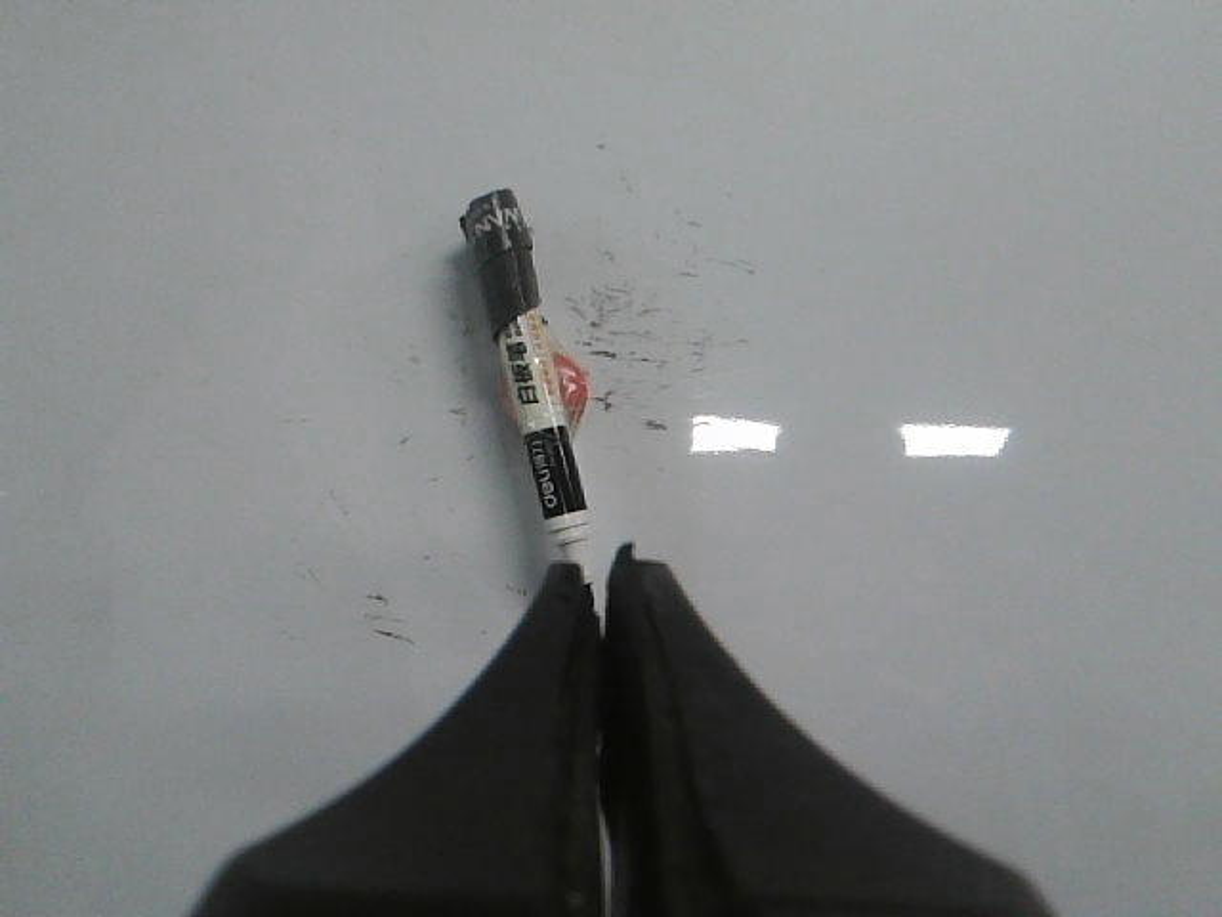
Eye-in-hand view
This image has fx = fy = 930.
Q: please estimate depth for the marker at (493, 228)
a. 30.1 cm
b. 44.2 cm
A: a
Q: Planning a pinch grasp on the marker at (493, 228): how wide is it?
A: 1.6 cm.
